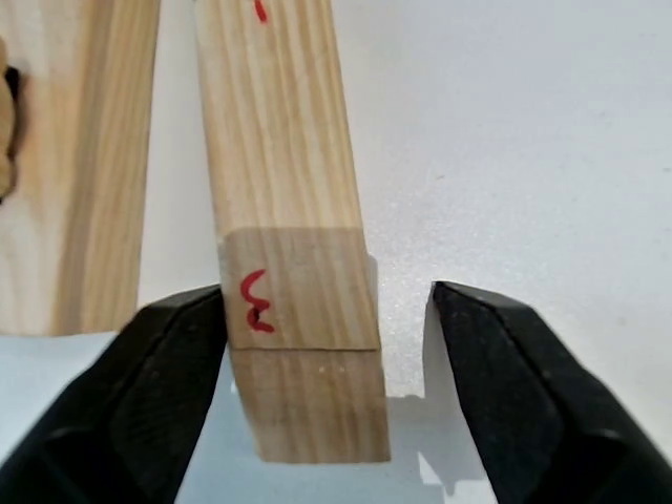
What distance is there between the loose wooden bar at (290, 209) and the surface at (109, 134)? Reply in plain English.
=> Measured point to point, the loose wooden bar at (290, 209) and the surface at (109, 134) are 66 mm apart.
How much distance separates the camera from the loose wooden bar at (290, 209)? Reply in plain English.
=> The loose wooden bar at (290, 209) has a depth from the camera of 85 mm.
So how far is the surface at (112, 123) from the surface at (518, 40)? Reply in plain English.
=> The distance of the surface at (112, 123) from the surface at (518, 40) is about 137 mm.
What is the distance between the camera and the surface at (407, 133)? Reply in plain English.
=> Looking through the camera, the surface at (407, 133) is about 107 mm away.
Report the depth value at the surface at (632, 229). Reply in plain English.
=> Measured from the camera, the surface at (632, 229) is 101 mm away.
